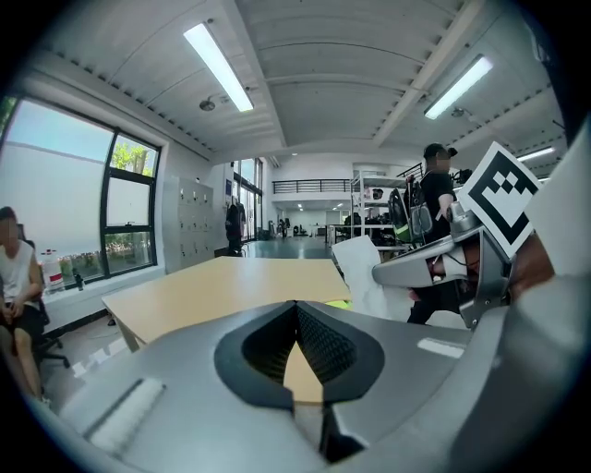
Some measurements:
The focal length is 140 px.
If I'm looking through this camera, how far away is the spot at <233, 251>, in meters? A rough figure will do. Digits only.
3.2
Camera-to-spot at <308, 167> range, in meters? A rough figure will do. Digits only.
4.8
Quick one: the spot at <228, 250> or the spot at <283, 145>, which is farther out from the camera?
spot at <228, 250>
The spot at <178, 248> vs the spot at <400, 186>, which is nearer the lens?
spot at <178, 248>
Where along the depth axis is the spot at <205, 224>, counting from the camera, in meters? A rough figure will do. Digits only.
2.3
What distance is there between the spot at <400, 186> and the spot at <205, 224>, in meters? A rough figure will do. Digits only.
3.7
